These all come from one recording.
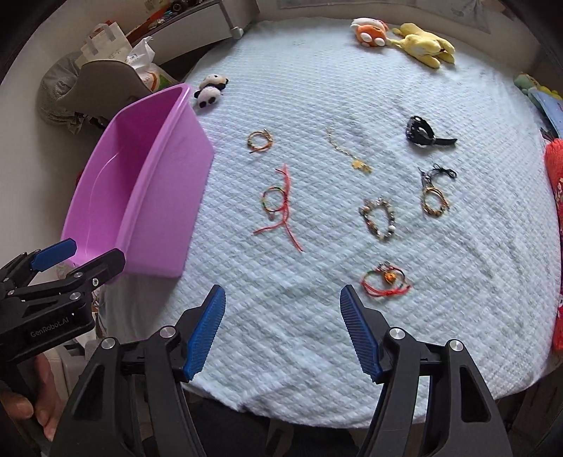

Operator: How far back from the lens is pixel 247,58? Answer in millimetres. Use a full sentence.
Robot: The scene depth at pixel 247,58 is 570 mm.
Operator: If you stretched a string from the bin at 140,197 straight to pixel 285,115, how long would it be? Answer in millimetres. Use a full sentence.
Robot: A straight line from the bin at 140,197 to pixel 285,115 would be 365 mm long.
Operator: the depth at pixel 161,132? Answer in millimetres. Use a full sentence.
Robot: The distance between the camera and pixel 161,132 comes out to 252 mm.
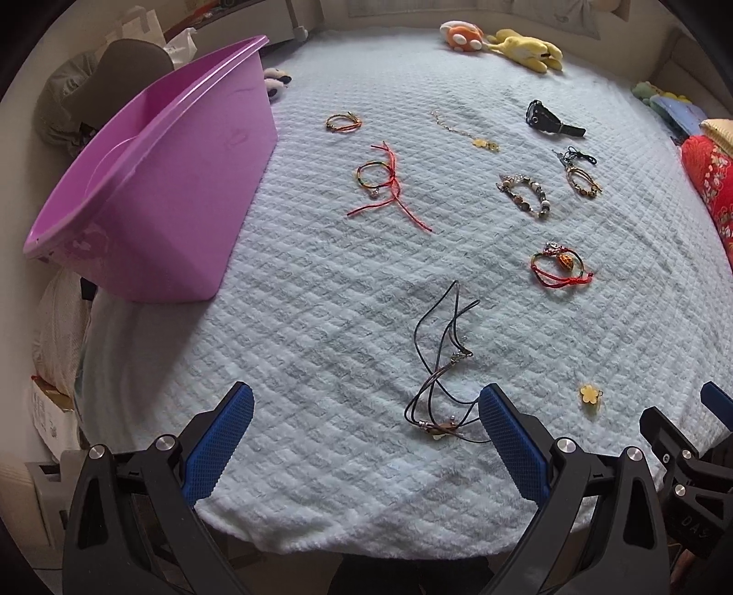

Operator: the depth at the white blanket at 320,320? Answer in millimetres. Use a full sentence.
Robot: From the viewpoint of this photo, the white blanket at 320,320 is 246 mm away.
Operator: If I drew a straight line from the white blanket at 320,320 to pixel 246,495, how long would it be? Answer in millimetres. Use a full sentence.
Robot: As the crow flies, the white blanket at 320,320 to pixel 246,495 is 173 mm.
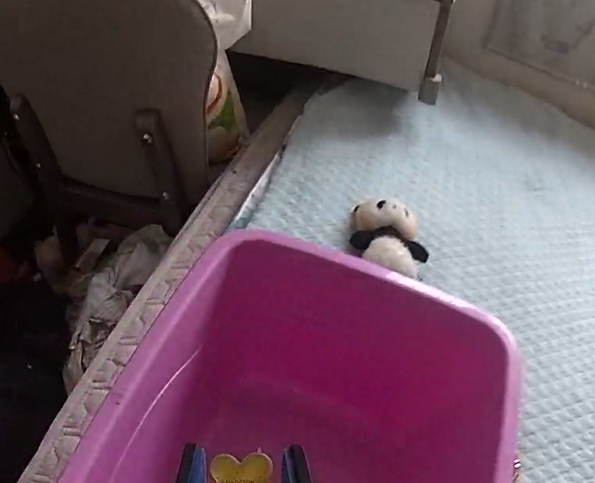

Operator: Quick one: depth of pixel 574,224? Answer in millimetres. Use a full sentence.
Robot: Along the camera's viewing axis, pixel 574,224 is 747 mm out.
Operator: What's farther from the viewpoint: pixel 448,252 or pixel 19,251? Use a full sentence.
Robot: Checking pixel 448,252 against pixel 19,251, the farther from the camera turns out to be pixel 19,251.
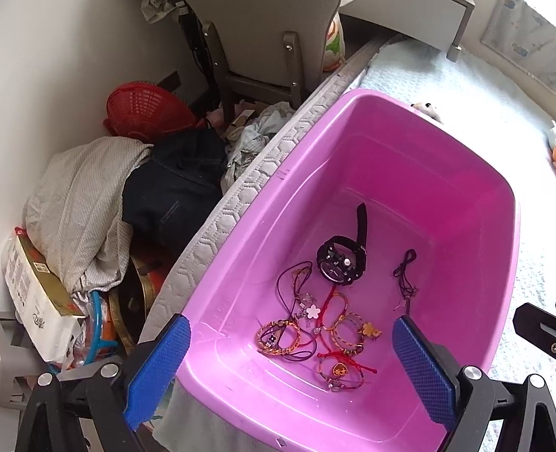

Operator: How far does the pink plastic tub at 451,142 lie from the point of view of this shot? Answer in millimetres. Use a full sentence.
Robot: The pink plastic tub at 451,142 sits 248 mm from the camera.
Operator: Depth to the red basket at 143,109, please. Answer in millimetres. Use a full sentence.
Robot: As far as I can tell, the red basket at 143,109 is 686 mm from the camera.
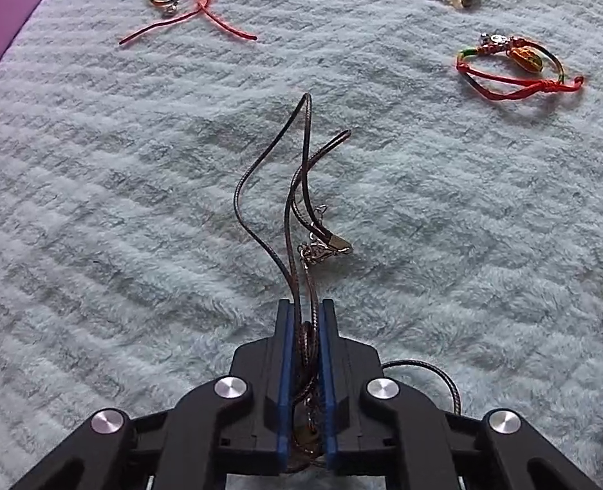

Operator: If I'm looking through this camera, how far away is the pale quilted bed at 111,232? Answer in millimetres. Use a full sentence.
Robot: The scene depth at the pale quilted bed at 111,232 is 145 mm.
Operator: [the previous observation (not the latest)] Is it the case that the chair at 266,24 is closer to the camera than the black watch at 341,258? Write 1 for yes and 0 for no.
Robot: 0
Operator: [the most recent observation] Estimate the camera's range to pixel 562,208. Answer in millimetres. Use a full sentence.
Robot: The distance between the camera and pixel 562,208 comes out to 139 mm.
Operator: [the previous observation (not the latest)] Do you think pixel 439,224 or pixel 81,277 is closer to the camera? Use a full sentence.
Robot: Pixel 439,224 and pixel 81,277 differ in depth, and the closer of them is pixel 439,224.
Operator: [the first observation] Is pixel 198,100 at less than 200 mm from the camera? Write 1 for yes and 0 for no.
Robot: 0
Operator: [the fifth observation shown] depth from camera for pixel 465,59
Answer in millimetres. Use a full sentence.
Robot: Measured from the camera, pixel 465,59 is 179 mm away.
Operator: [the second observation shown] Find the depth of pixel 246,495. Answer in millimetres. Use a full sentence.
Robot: Seen from the camera, pixel 246,495 lies at a depth of 185 mm.
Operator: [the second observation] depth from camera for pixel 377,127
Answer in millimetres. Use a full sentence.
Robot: The depth of pixel 377,127 is 365 mm.
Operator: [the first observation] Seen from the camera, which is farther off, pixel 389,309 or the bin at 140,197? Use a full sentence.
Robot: Measured from the camera, the farther of pixel 389,309 and the bin at 140,197 is pixel 389,309.
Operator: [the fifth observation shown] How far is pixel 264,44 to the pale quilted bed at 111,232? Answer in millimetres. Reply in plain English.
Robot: Straight-line distance, pixel 264,44 to the pale quilted bed at 111,232: 128 mm.
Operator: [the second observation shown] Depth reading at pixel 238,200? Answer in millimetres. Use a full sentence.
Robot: The camera is separated from pixel 238,200 by 287 mm.
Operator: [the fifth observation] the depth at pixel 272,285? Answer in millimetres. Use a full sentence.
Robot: Pixel 272,285 appears at a camera distance of 133 mm.
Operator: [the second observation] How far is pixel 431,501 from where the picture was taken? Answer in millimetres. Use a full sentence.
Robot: As far as I can tell, pixel 431,501 is 174 mm from the camera.
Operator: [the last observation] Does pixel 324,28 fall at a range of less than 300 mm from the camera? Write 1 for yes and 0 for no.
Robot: 1
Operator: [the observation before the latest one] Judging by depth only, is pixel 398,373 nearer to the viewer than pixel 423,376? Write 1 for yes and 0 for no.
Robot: 0
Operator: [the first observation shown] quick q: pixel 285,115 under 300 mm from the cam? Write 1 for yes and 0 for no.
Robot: 0
